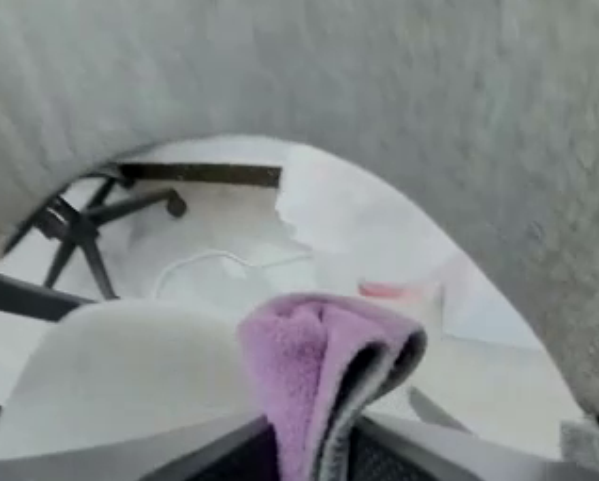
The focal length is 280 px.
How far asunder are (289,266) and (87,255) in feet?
2.198

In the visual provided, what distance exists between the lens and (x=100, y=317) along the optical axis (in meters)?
0.263

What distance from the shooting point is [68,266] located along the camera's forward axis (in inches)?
38.34

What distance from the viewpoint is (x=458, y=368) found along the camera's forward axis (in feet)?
1.767

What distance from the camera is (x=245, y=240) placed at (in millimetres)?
901

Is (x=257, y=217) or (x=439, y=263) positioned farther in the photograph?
(x=257, y=217)

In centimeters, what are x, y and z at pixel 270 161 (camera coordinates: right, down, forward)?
(-9.1, -24.7, 87.7)

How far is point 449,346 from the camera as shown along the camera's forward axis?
0.572 meters

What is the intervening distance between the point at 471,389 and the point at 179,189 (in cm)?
118.0

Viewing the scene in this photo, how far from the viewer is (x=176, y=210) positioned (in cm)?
100.6

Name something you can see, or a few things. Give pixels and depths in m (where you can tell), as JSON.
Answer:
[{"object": "backrest", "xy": [550, 82]}, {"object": "cloth", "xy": [306, 402], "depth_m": 0.084}]

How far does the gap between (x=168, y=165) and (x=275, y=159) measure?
1.688 feet

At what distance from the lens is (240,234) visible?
3.014 feet

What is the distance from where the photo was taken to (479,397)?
49.5cm

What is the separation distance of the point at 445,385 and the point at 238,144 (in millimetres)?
870

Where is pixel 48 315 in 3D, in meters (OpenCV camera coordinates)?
(-0.313, 0.084, 0.279)

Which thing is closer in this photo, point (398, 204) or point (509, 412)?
point (398, 204)

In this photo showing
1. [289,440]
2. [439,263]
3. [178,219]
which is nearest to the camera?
[289,440]
